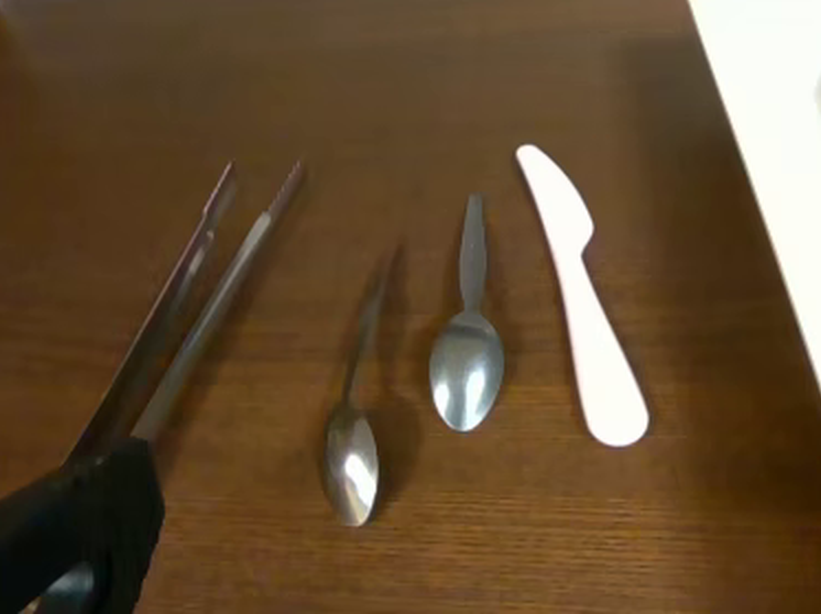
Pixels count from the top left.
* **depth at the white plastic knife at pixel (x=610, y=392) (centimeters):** 26.7
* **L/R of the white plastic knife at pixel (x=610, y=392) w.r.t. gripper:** right
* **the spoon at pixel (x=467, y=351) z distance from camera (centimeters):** 27.4
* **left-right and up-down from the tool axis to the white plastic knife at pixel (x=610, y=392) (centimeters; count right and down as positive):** 4.1, 10.3
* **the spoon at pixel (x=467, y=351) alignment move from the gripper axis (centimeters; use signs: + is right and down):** -1.3, 9.3
